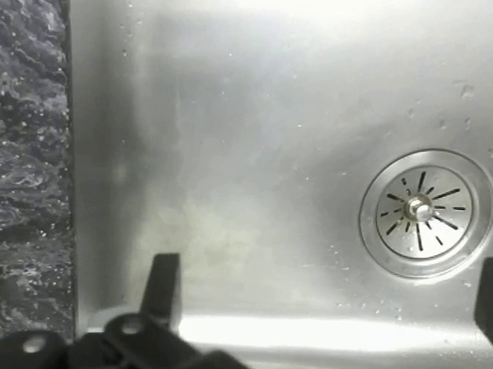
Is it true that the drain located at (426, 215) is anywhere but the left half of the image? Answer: yes
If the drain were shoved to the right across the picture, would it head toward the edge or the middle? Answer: the edge
